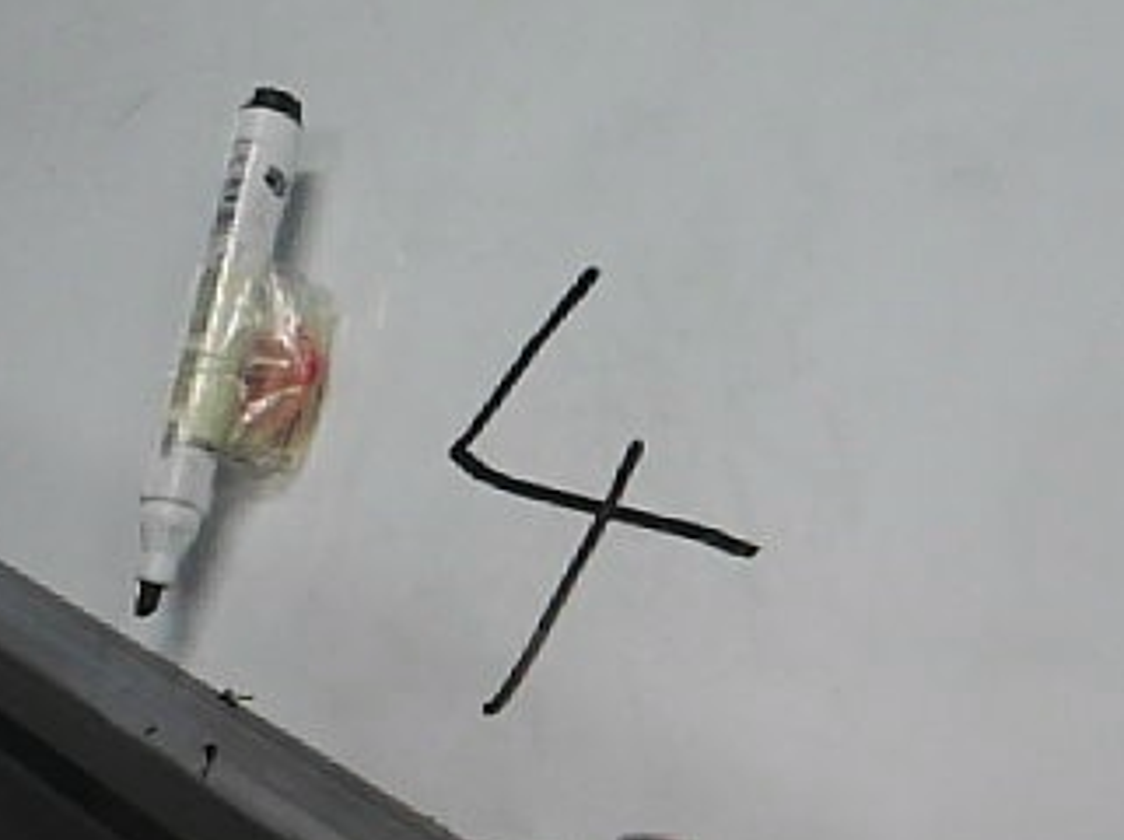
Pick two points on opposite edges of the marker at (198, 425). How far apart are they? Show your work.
True span ≈ 13.0 cm
Edge pixels: (150, 613), (284, 91)
Span in pixels = √((284 - 150)² + (613 - 91)²) = 539 px
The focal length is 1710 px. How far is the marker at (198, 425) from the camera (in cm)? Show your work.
Depth = focal length · true span / span in pixels = 1710 · 13.0 / 539 = 41.2 cm
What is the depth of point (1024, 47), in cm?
32.7
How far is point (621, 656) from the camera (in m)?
0.327
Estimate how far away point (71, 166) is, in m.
0.491
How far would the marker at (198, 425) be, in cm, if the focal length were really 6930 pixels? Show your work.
Depth = focal length · true span / span in pixels = 6930 · 13.0 / 539 = 167.1 cm
